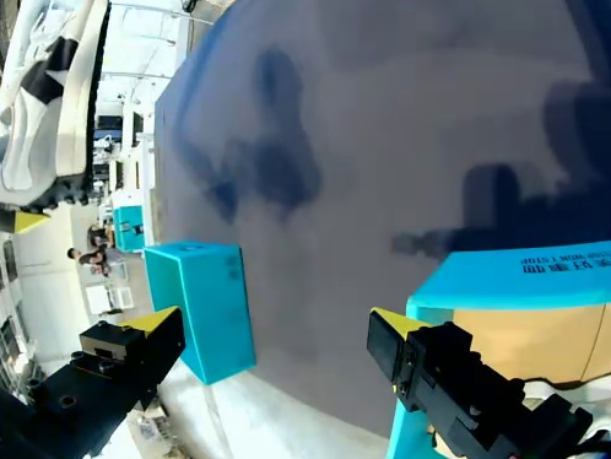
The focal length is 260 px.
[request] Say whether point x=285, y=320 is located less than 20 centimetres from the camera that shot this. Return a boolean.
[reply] False
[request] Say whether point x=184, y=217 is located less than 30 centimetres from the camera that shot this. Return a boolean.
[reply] False
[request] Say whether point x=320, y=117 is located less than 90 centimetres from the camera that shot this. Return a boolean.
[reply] True
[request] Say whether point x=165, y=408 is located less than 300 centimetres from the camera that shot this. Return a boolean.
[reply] False
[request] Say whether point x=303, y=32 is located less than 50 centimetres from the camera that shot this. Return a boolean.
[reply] True
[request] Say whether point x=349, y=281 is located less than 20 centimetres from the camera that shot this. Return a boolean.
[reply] False
